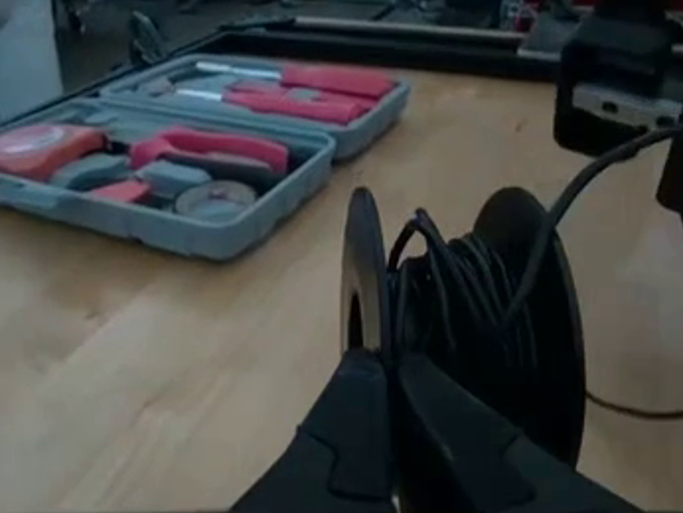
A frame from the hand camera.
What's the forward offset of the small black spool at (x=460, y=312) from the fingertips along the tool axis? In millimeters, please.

18

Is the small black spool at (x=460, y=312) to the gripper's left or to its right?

right

